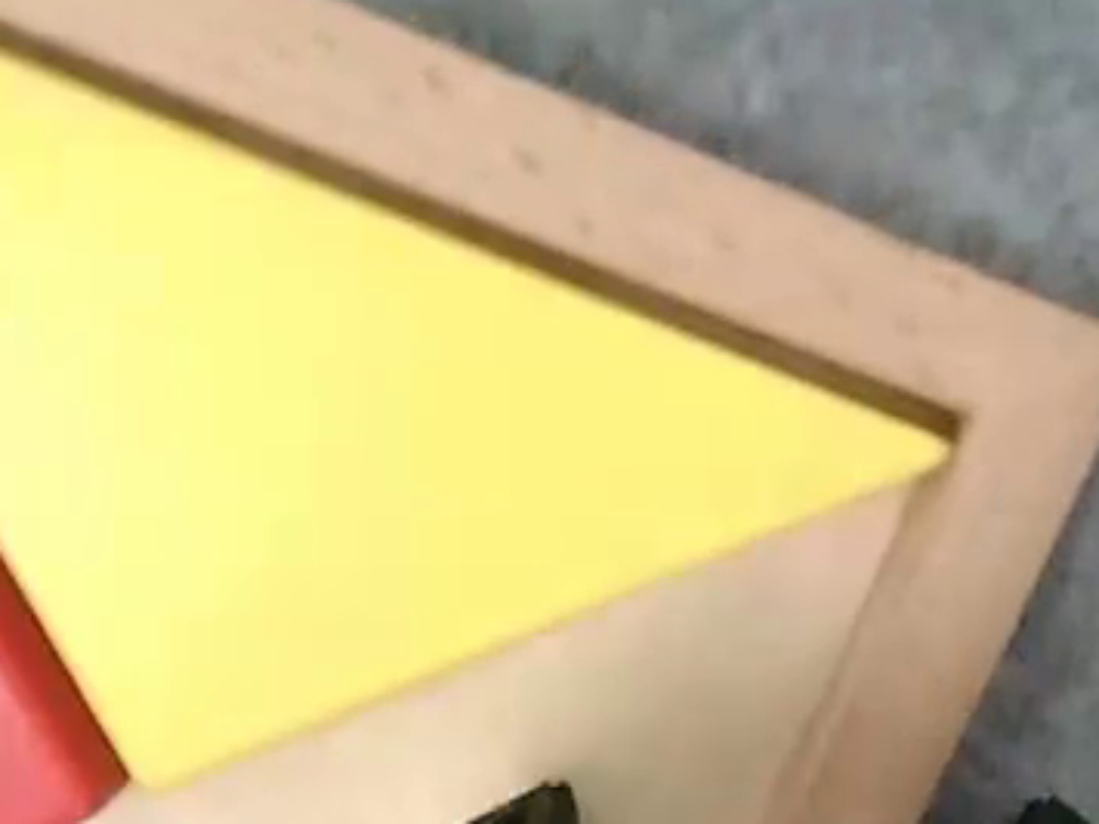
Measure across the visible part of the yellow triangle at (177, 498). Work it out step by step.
Real size ≈ 4.7 cm
Endpoints: (92, 704), (311, 180)
Apparent size = √((311 - 92)² + (704 - 180)²) = 568 px
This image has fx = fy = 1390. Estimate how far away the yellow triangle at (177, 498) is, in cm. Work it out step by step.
Distance from the camera = focal length · real size / apparent size = 1390 · 4.7 / 568 = 11.5 cm
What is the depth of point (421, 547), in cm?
11.4
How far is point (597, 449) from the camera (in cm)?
11.1
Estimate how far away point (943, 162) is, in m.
0.114
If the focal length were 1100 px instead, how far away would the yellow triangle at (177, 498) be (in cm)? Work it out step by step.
Distance from the camera = focal length · real size / apparent size = 1100 · 4.7 / 568 = 9.1 cm
